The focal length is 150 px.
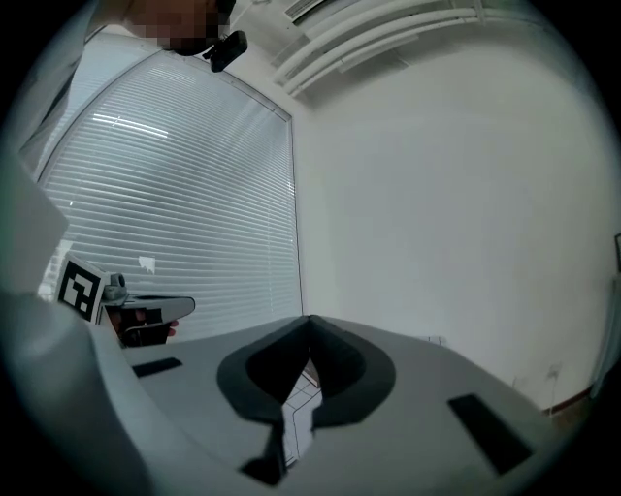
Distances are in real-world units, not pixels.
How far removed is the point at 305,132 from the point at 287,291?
125.0 centimetres

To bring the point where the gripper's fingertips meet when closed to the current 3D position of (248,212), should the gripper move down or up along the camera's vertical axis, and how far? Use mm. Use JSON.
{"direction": "up", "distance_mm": 201}

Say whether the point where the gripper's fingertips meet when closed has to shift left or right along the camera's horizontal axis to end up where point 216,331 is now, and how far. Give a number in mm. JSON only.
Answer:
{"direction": "left", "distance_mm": 315}

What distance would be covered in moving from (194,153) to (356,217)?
2.916 ft

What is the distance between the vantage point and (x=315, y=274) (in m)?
0.80

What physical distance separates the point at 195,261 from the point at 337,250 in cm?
75.8

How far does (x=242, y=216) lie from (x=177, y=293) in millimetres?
376

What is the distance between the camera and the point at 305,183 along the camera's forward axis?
0.90m

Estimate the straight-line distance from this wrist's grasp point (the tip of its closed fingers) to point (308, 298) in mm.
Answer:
647

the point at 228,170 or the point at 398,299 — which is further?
the point at 398,299

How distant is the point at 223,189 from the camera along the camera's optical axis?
53.2 centimetres

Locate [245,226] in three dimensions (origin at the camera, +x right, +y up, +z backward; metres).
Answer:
(-0.277, 0.085, -0.580)

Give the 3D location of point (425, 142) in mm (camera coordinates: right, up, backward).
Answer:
(657, 597, -609)

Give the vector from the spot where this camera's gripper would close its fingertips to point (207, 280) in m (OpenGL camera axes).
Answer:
(-0.347, -0.063, -0.325)

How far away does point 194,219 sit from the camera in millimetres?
433

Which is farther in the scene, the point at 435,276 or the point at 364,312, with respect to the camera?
the point at 364,312

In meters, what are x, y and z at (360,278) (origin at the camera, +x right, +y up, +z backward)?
(0.285, -0.186, -0.812)

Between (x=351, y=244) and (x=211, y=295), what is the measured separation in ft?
2.48

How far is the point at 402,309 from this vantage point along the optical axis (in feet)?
2.10

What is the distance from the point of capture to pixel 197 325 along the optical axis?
0.37 m

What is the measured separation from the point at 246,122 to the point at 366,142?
78.2cm

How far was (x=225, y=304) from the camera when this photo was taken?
18.07 inches

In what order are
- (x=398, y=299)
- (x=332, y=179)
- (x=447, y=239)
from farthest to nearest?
(x=332, y=179), (x=398, y=299), (x=447, y=239)

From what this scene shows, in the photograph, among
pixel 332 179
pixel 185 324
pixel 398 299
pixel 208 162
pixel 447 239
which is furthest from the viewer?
pixel 332 179

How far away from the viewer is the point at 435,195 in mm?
587

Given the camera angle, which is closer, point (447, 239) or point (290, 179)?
point (447, 239)

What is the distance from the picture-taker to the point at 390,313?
0.68 meters
